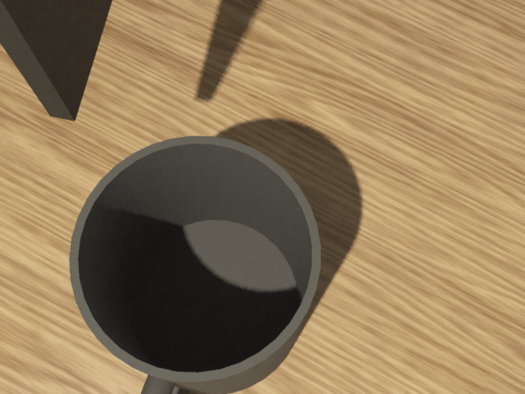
The spot at [269, 345] has a depth from the camera of 236 millimetres.
The direct distance between the spot at [73, 84] and the spot at [255, 344] works out to 163 millimetres.
Checking the spot at [73, 84] against the spot at [70, 191], the one with less depth is the spot at [73, 84].
Measured from the camera, the spot at [262, 222] is 330 millimetres away.
